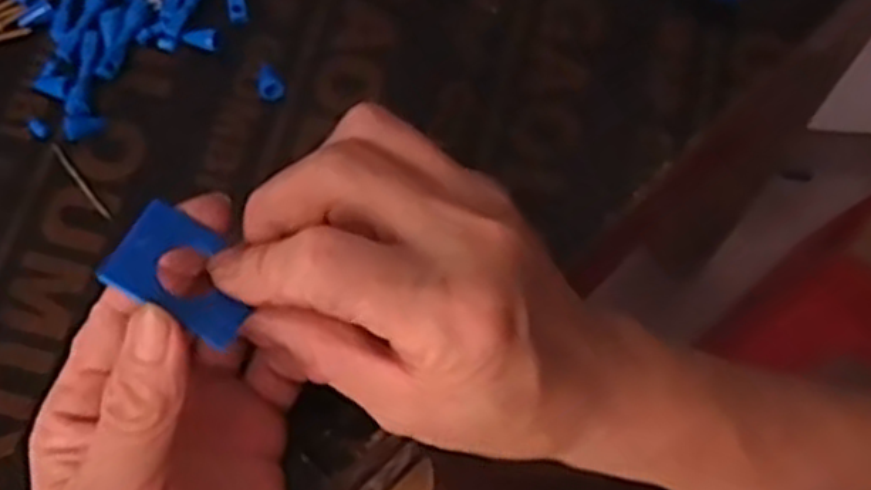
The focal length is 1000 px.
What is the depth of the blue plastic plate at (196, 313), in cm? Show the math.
Edges: (120, 241), (249, 316)
Real size ≈ 4.2 cm
Size in the image = √((249 − 120)² + (316 − 241)²) = 149 px
Distance = focal length × real size ÷ size in the image = 1000 × 4.2 ÷ 149 = 28.2 cm
